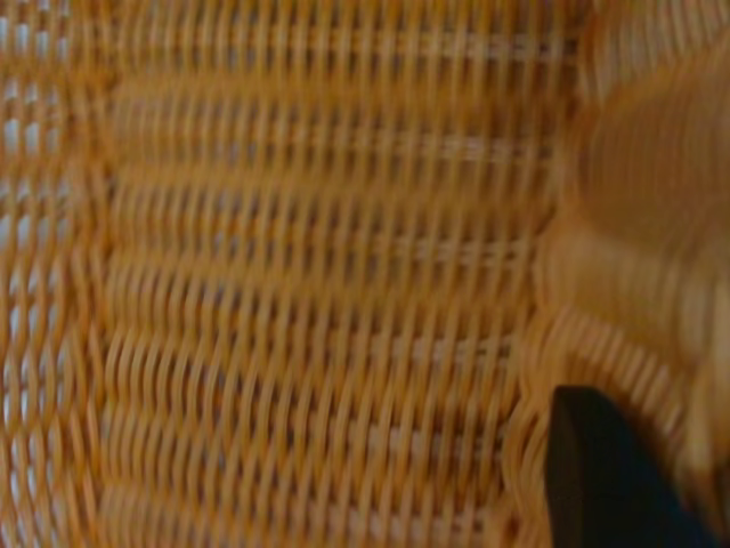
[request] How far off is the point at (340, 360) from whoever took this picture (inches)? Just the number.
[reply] 6.9
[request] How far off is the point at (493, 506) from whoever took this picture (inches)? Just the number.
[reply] 6.6
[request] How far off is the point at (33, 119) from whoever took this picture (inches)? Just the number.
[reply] 7.1
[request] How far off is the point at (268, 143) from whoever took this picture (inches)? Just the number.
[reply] 6.8
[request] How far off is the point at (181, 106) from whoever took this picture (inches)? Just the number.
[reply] 7.1
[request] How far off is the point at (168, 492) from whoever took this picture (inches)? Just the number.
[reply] 7.8
